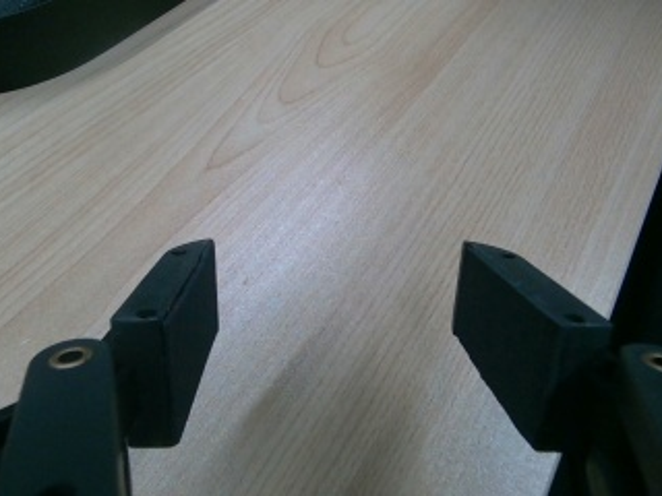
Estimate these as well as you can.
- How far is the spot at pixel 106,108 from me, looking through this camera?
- around 7.2 inches
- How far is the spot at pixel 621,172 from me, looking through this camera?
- around 6.8 inches
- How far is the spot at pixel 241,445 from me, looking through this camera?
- around 4.5 inches
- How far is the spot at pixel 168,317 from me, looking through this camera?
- around 2.7 inches
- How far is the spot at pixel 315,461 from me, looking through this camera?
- around 4.4 inches
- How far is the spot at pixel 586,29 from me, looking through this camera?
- around 8.8 inches
